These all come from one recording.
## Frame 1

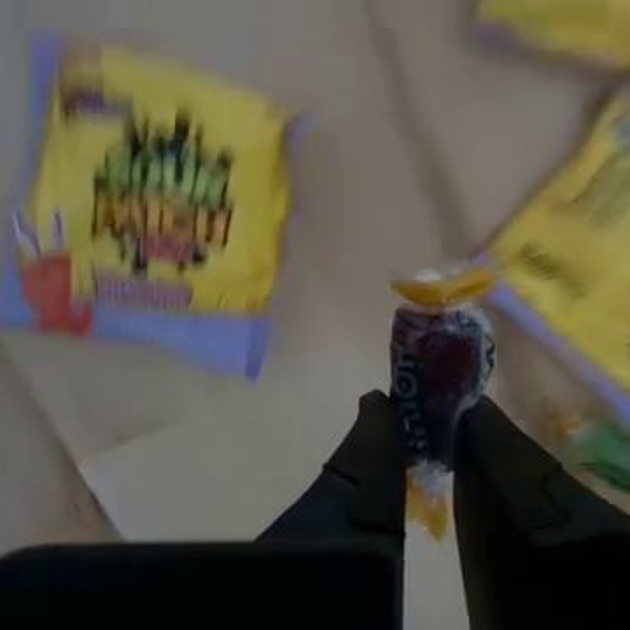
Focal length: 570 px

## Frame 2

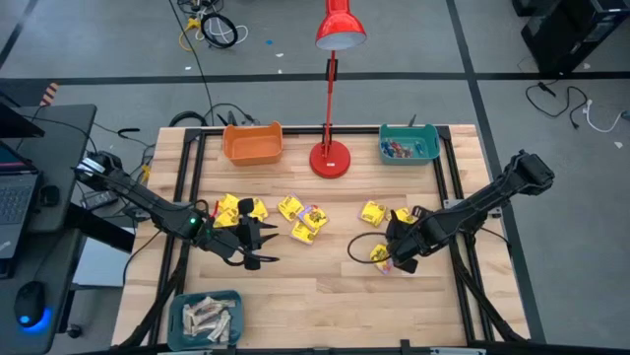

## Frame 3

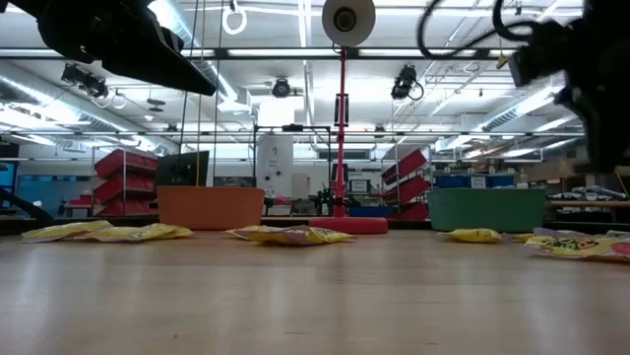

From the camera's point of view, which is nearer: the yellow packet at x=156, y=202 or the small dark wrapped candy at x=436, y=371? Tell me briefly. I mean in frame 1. The small dark wrapped candy, it seems.
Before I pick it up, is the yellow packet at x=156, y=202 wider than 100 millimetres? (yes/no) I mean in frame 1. no
